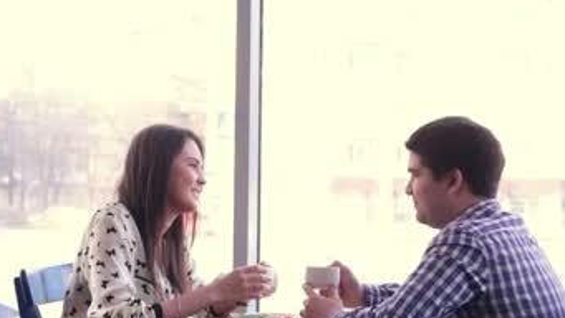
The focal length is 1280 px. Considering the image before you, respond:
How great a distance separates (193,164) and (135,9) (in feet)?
4.46

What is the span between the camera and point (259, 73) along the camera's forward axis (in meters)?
4.33

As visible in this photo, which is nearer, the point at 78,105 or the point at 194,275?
the point at 194,275

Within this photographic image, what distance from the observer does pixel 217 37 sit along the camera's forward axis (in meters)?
4.37

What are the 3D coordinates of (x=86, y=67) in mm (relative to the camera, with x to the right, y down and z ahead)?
(-697, -328, 4531)

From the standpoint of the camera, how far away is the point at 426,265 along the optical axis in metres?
2.65

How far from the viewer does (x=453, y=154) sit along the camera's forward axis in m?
2.83

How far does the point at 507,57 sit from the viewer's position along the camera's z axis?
4130mm

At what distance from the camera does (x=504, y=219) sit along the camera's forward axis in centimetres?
278

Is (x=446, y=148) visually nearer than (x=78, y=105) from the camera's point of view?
Yes

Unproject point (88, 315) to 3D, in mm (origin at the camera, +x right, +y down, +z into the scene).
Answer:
(-445, 360, 2921)

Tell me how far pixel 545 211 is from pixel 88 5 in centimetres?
174

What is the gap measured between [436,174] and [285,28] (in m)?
1.59

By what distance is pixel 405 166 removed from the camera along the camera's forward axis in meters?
4.22

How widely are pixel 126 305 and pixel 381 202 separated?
1526 mm

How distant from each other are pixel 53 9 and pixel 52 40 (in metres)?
0.11

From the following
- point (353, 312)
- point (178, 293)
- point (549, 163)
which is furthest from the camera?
point (549, 163)

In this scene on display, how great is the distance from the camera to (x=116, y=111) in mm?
4503

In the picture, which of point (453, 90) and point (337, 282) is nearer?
point (337, 282)

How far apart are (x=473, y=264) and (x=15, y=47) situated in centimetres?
249

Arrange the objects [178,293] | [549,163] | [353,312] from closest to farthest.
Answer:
[353,312] < [178,293] < [549,163]

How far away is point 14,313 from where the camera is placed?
4.64 meters

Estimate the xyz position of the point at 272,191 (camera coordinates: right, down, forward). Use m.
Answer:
(-0.03, 0.11, 4.35)
